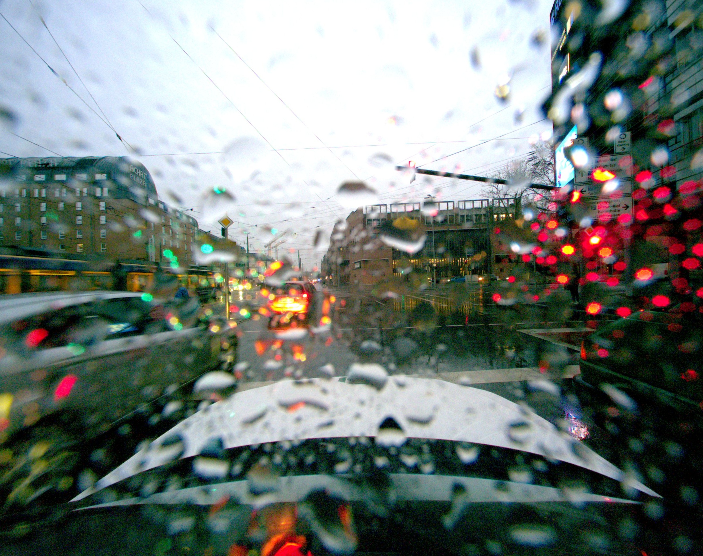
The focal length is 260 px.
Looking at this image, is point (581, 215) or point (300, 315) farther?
point (581, 215)

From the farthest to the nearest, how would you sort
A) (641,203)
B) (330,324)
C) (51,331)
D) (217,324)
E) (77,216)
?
(77,216), (641,203), (330,324), (217,324), (51,331)

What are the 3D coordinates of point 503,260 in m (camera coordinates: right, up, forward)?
(43.41, 4.73, 77.61)

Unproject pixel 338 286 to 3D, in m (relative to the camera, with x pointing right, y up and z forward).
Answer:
(-4.99, -2.57, 72.00)

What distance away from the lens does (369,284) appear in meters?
66.8

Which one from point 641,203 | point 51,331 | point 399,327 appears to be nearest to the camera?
point 51,331

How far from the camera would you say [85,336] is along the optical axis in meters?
2.36

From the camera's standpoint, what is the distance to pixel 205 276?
1037cm

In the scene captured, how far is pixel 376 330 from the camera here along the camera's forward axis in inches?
305

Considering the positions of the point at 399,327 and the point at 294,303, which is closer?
the point at 399,327

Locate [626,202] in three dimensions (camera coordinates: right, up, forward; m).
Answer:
(11.99, 3.26, 11.68)

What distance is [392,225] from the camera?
218ft

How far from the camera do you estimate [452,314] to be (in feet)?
134

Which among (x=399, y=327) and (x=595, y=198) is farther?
(x=595, y=198)

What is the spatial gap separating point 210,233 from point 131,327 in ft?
28.8

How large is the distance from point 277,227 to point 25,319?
9.52 m

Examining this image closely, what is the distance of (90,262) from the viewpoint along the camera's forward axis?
1354cm

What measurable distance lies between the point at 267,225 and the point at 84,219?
65972 mm

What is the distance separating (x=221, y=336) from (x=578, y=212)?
15.2m

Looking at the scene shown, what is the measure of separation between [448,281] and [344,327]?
36266 millimetres

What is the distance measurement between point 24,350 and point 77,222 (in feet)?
245

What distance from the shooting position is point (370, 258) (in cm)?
6681

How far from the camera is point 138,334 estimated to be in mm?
2684
